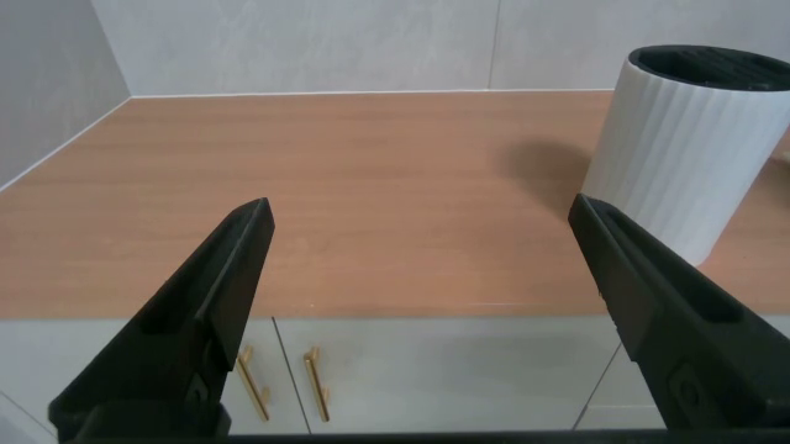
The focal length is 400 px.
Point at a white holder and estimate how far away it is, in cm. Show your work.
Pixel: (685, 136)
Edges: (616, 86), (757, 173)
Size in pixels = sqrt((757 - 616)^2 + (173 - 86)^2) = 166 px
Actual size ≈ 14.5 cm
Distance = focal length * actual size / size in pixels = 400 * 14.5 / 166 = 34.9 cm
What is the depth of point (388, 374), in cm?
48.3
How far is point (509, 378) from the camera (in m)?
0.49
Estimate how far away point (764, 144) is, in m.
0.33
